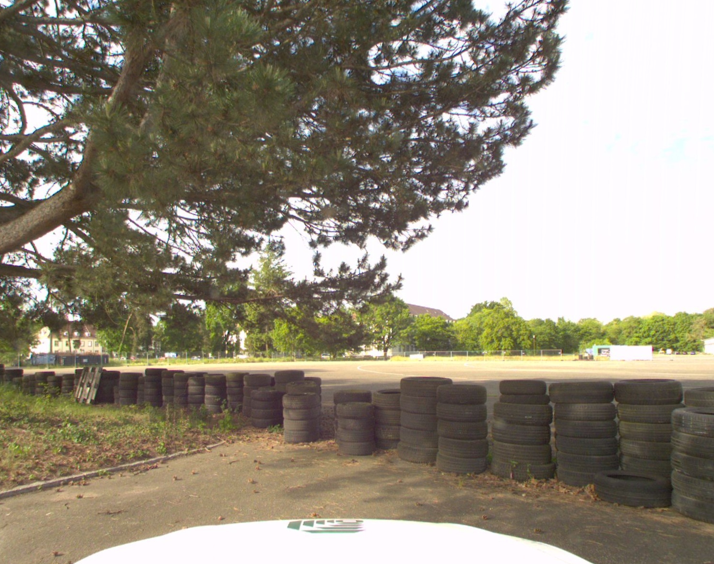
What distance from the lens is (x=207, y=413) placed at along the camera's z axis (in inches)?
375

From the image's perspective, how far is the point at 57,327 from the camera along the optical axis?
1421 centimetres

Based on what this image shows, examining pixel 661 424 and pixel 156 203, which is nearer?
pixel 156 203

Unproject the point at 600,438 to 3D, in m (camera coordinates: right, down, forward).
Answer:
(2.65, 1.71, 5.19)

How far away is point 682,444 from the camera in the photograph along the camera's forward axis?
429 cm

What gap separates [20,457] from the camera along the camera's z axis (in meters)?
5.34

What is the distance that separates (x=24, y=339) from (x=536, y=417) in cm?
1419

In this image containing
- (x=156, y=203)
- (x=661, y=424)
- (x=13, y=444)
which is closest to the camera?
(x=156, y=203)

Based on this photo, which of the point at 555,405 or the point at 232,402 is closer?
the point at 555,405

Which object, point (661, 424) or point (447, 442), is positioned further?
point (447, 442)

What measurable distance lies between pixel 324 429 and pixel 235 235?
5697mm

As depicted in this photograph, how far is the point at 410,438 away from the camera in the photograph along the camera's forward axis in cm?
645

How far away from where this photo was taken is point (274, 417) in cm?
912

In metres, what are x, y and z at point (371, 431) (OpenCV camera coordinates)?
(0.21, 2.25, 6.92)

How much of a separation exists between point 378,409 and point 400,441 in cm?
71

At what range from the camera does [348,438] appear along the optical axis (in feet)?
22.1

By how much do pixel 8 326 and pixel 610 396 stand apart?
15710 mm

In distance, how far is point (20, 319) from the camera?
43.8 feet

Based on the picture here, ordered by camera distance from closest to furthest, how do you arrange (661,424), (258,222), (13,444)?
(258,222)
(661,424)
(13,444)

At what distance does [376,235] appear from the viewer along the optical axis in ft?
30.9

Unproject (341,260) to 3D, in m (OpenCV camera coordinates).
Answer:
(-0.43, -0.48, 11.69)

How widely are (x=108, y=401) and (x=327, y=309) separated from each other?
811 centimetres

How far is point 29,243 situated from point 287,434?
5.48 metres
